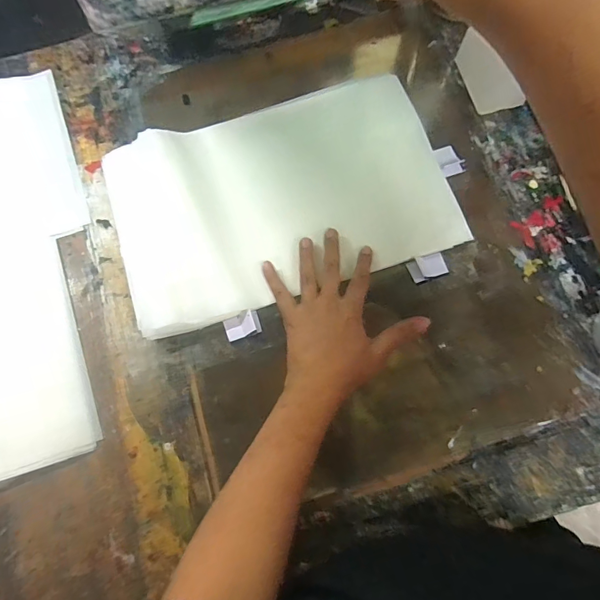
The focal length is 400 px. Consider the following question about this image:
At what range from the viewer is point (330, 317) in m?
0.427

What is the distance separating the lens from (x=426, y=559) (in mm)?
385

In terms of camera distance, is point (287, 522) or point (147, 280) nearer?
point (287, 522)

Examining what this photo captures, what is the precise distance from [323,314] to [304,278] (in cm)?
5.2

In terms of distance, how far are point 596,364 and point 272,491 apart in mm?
373

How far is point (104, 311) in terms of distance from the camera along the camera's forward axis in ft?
1.521

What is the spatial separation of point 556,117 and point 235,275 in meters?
0.336

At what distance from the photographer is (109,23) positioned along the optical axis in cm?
18.0

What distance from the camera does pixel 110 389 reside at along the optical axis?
1.439 feet

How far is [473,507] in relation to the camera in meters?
0.409

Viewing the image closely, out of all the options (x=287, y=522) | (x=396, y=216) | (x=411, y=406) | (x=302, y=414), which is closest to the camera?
(x=287, y=522)

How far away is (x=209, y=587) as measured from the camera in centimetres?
29.1

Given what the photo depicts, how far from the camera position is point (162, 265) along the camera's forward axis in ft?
1.465

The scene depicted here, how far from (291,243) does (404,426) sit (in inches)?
11.34

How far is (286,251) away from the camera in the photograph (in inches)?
18.79

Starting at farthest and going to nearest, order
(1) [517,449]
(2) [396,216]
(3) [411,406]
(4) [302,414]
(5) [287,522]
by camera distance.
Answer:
1. (3) [411,406]
2. (2) [396,216]
3. (1) [517,449]
4. (4) [302,414]
5. (5) [287,522]

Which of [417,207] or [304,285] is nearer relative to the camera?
[304,285]

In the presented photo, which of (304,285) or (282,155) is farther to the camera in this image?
(282,155)

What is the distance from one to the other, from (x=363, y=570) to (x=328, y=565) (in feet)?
0.114

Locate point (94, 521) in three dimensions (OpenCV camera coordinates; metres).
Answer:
(-0.213, 0.230, 0.402)

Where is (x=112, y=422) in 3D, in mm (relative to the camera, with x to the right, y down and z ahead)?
(-205, 134, 428)

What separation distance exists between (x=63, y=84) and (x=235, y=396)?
486 mm

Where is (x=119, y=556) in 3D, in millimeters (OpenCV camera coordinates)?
(-183, 260, 393)
